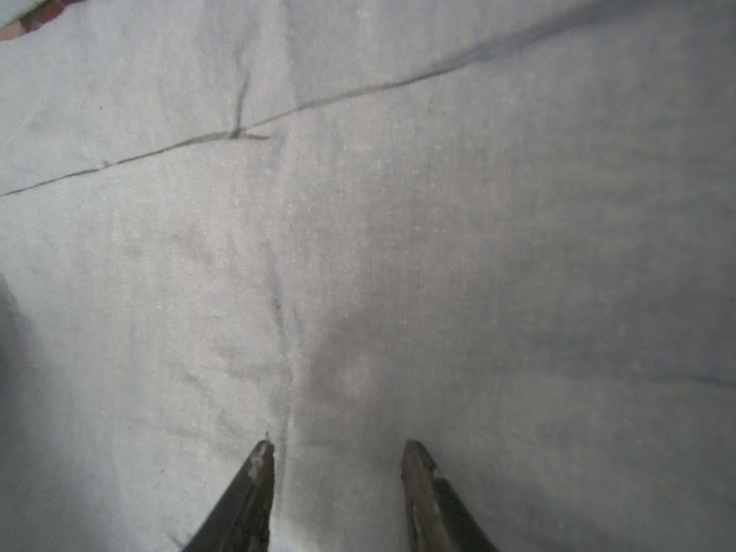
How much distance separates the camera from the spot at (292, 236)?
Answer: 9.9 cm
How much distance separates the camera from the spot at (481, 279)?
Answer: 8.2 cm
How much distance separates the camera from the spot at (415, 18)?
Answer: 9.0 cm
